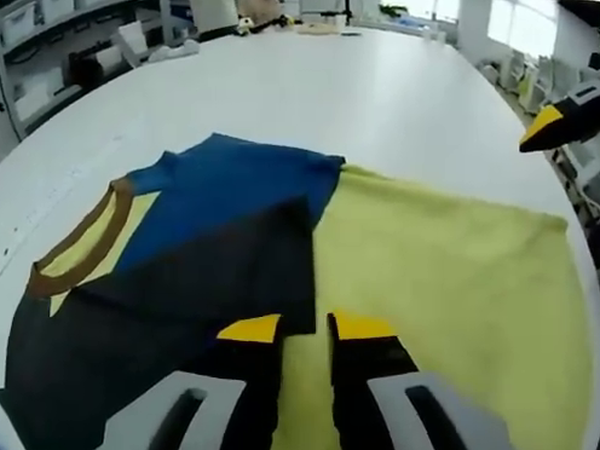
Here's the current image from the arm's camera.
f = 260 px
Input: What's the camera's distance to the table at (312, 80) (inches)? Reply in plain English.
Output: The table at (312, 80) lies at roughly 15.3 inches from the camera.
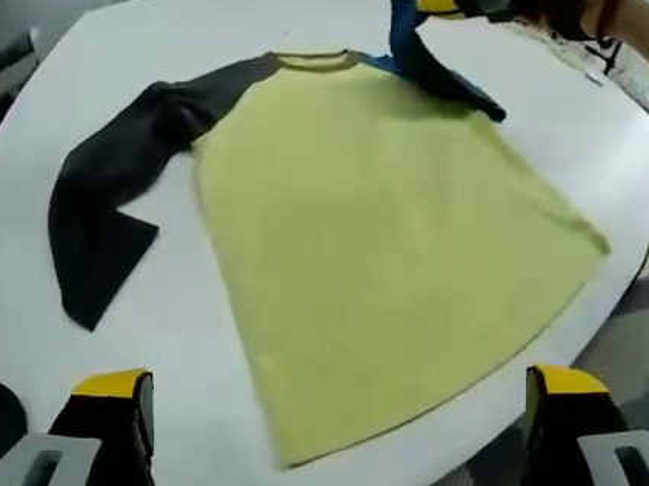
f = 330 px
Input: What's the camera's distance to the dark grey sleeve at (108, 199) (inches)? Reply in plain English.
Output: The dark grey sleeve at (108, 199) lies at roughly 8.6 inches from the camera.
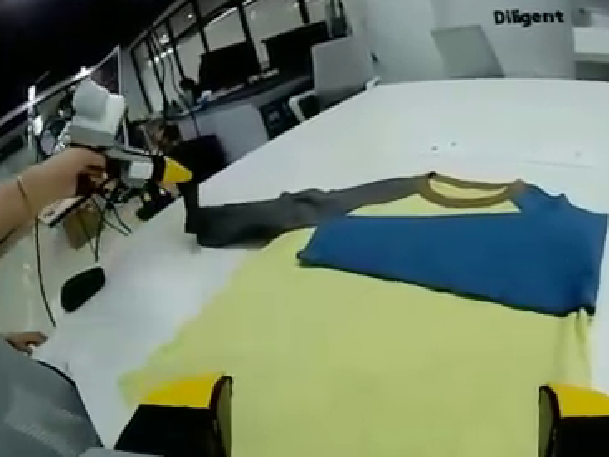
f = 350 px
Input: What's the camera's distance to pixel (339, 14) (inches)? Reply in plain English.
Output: Pixel (339, 14) lies at roughly 90.4 inches from the camera.
